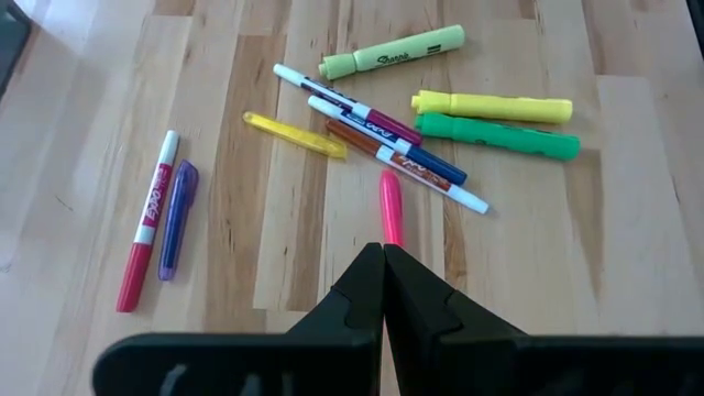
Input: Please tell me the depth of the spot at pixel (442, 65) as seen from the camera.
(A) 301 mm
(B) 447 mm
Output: (A)
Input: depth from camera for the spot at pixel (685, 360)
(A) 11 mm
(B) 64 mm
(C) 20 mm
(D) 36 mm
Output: (D)
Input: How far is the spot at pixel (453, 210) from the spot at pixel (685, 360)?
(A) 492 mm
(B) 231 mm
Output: (B)
